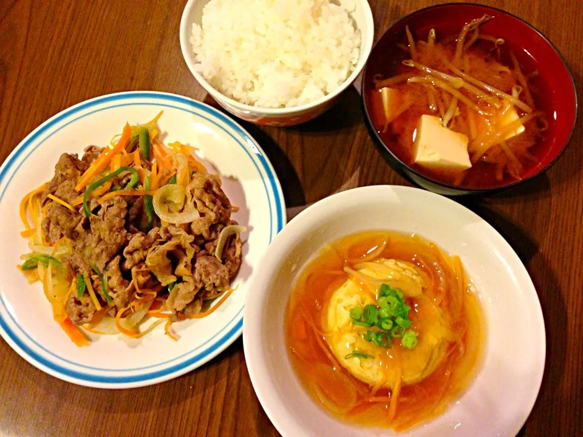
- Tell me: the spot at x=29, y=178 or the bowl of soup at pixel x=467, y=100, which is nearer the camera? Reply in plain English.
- Of the bowl of soup at pixel x=467, y=100 and the spot at x=29, y=178, the one nearer the lens is the bowl of soup at pixel x=467, y=100.
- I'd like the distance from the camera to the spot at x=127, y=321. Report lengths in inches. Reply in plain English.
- The camera is separated from the spot at x=127, y=321 by 12.0 inches.
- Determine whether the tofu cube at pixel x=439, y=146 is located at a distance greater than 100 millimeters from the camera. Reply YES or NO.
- YES
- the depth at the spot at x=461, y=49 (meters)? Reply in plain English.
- The z-distance from the camera to the spot at x=461, y=49 is 0.289 meters.
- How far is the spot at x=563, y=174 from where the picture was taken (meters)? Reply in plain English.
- Along the camera's viewing axis, the spot at x=563, y=174 is 0.324 meters out.
